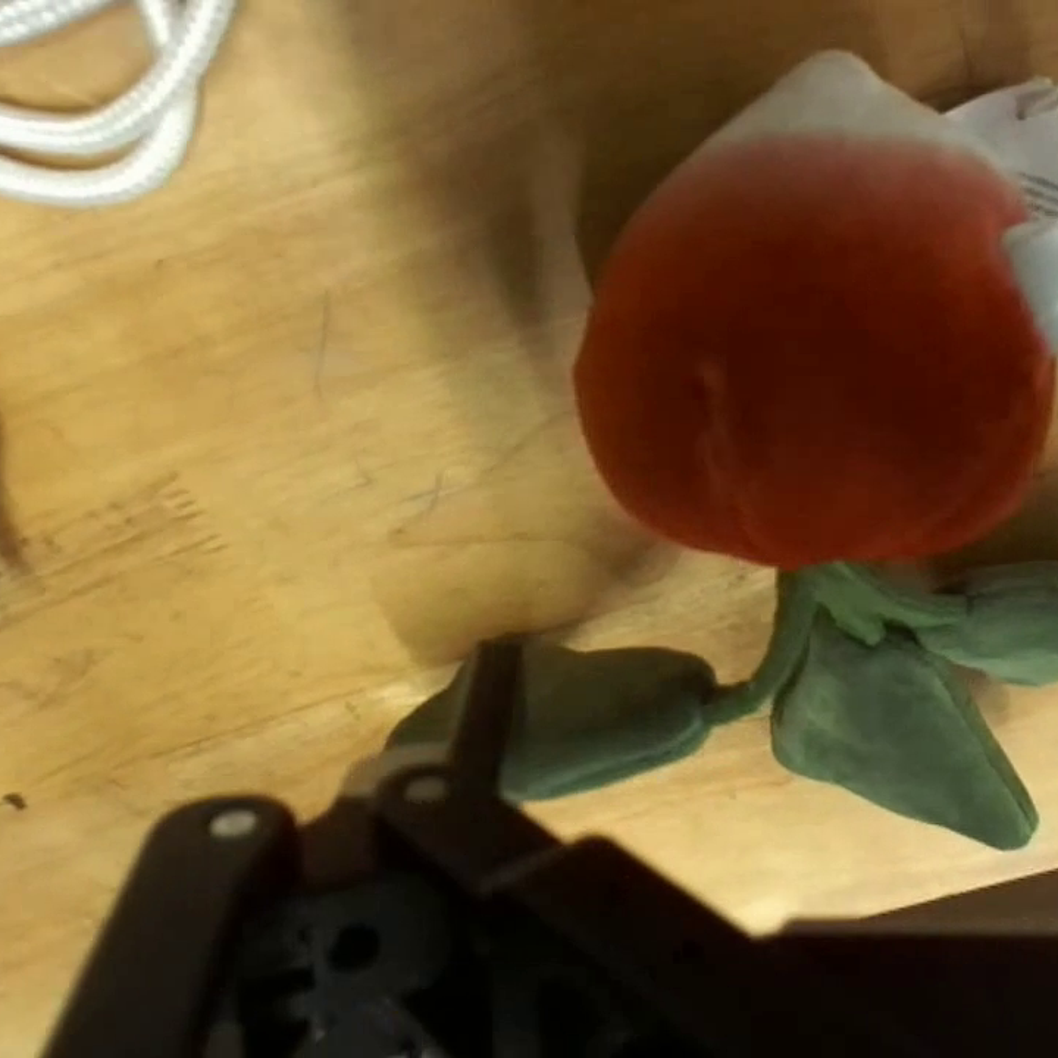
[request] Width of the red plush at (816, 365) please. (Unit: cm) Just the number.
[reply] 6.6
